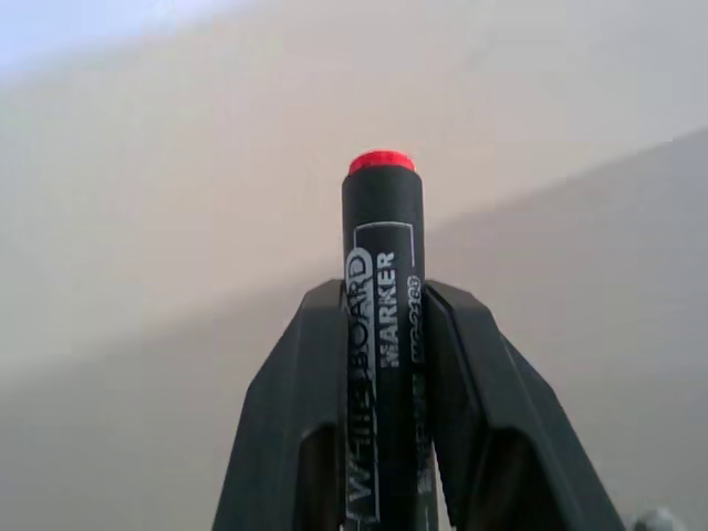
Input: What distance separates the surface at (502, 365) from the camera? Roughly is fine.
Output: About 3 in from the camera.
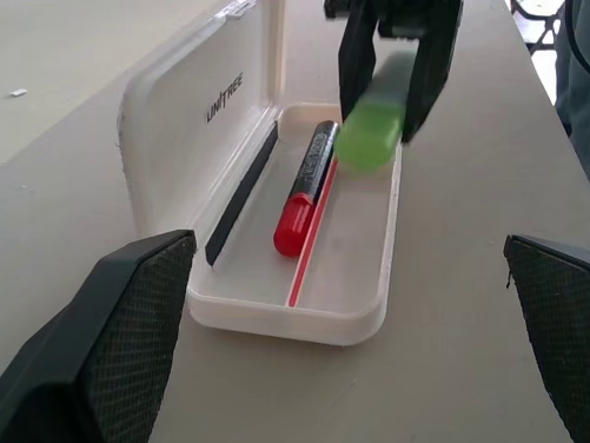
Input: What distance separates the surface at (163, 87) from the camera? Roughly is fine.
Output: About 7 in from the camera.
